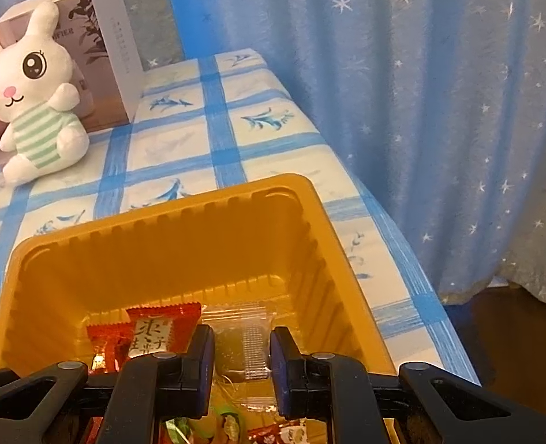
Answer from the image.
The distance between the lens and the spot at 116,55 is 19.2 inches.
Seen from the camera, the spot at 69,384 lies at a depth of 3.0 inches.
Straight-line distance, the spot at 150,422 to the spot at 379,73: 27.5 inches.
